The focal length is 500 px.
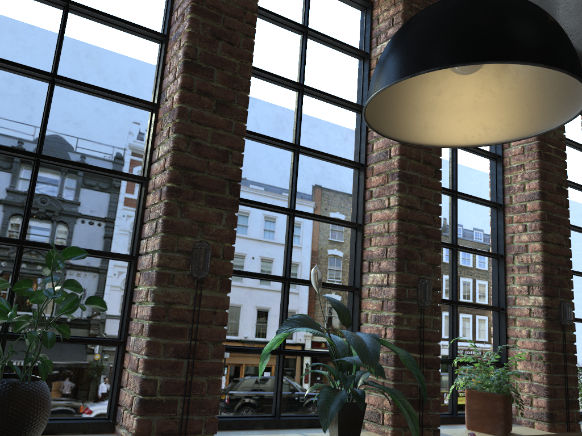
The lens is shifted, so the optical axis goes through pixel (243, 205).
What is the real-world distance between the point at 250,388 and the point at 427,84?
4.97ft

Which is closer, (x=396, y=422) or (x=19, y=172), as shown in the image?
(x=19, y=172)

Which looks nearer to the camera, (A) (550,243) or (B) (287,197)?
(B) (287,197)

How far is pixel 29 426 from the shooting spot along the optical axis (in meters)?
1.53

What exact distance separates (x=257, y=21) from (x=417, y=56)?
1.63 meters

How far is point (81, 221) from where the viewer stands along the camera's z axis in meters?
2.03

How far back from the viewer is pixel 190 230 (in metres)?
1.94

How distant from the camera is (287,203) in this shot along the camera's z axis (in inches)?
99.9

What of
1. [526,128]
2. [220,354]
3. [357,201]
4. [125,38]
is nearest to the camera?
[526,128]

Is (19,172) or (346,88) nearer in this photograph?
(19,172)

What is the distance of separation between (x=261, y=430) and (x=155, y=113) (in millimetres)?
1478

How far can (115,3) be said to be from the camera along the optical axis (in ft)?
7.34

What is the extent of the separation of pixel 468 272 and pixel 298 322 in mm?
1596

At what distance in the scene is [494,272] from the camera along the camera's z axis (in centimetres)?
326

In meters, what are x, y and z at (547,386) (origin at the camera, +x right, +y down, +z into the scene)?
(1.77, 1.05, 2.90)

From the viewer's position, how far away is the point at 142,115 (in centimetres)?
222

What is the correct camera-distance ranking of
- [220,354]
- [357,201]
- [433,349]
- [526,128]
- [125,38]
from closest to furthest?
[526,128]
[220,354]
[125,38]
[433,349]
[357,201]

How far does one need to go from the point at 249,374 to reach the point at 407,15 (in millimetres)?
2077

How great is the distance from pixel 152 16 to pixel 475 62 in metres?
1.66

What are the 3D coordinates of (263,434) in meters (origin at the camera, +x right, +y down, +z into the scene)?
(0.09, 0.98, 2.14)

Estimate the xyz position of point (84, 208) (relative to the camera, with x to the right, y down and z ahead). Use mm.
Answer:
(-648, 14, 2041)

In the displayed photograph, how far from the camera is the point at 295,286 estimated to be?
2487 mm

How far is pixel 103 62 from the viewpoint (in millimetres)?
2170
